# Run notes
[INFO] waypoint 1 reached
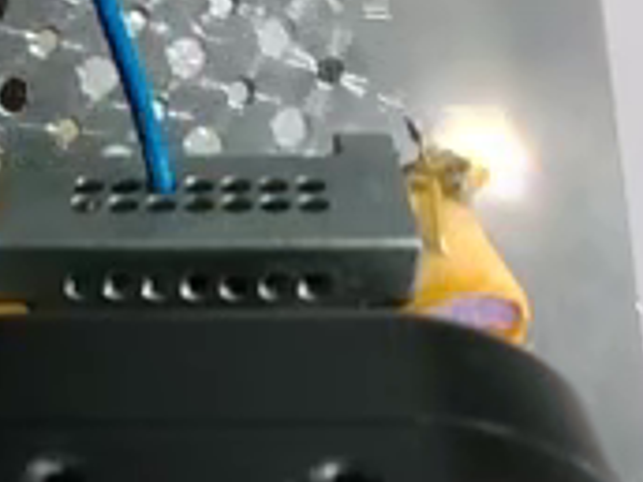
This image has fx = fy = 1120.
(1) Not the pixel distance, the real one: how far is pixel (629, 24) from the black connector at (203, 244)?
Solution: 0.188 metres
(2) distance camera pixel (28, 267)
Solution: 0.115 metres
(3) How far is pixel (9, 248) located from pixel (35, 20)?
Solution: 0.142 metres
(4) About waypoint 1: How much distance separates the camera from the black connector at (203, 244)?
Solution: 0.117 metres
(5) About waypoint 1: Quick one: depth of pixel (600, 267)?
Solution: 0.274 metres
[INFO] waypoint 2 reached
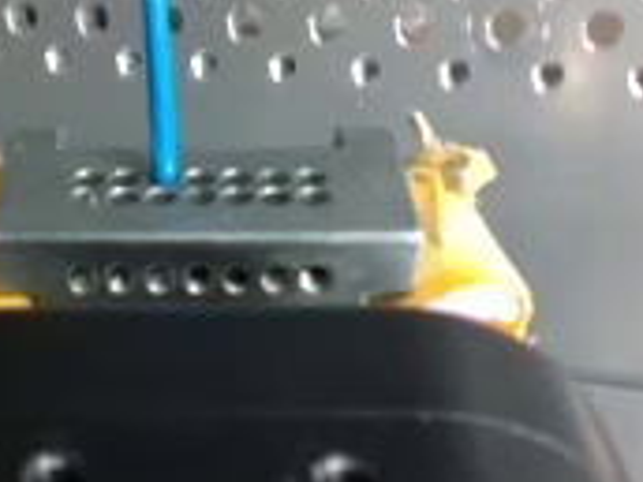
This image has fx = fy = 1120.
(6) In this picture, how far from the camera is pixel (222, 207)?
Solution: 0.122 metres
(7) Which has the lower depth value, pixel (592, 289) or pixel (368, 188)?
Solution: pixel (368, 188)
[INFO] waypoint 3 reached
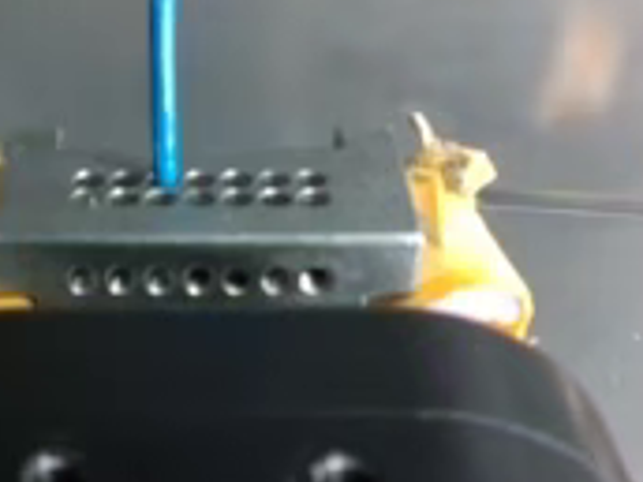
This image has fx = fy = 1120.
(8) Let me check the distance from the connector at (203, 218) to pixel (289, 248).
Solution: 0.010 metres
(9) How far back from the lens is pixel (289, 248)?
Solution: 0.121 metres
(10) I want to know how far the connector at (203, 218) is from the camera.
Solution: 0.122 metres
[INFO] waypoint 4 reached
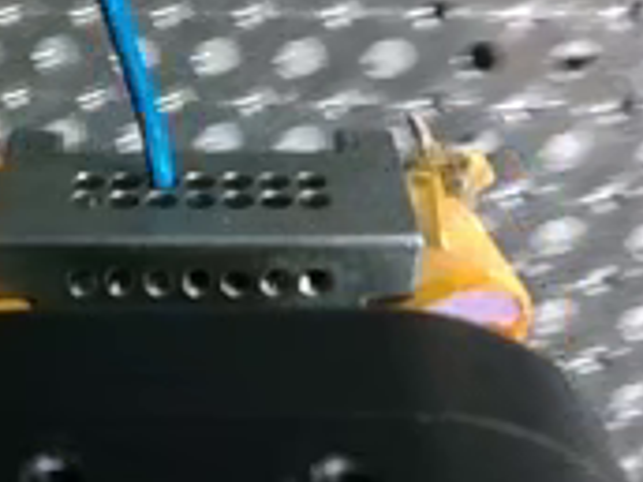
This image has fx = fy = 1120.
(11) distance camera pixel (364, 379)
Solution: 0.089 metres
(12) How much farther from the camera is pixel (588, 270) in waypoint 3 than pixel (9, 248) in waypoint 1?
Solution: 0.139 metres
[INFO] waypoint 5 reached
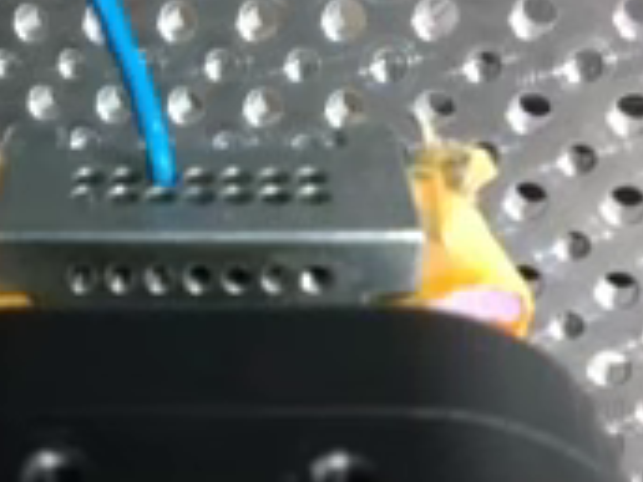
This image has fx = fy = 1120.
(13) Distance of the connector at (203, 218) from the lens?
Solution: 0.122 metres
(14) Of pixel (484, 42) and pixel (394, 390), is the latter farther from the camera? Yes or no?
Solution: no
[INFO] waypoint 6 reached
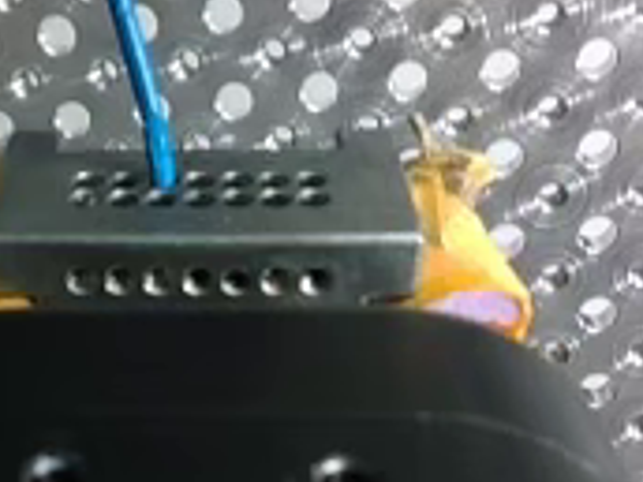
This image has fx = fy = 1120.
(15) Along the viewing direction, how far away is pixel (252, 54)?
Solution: 0.266 metres
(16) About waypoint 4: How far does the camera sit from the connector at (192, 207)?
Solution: 0.126 metres
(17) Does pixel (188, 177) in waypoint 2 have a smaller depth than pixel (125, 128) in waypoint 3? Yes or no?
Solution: yes
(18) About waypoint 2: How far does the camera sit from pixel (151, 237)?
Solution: 0.117 metres
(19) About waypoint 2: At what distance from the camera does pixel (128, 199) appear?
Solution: 0.125 metres
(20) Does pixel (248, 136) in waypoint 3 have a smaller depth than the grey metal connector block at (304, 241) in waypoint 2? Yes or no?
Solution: no
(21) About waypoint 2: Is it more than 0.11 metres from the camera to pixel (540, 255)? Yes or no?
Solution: yes
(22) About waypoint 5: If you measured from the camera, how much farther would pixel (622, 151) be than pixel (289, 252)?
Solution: 0.130 metres
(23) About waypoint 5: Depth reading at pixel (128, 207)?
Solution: 0.123 metres
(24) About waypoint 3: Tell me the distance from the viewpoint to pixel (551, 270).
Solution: 0.255 metres
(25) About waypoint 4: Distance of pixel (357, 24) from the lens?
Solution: 0.266 metres
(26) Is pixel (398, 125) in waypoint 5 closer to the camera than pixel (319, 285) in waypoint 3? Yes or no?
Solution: no
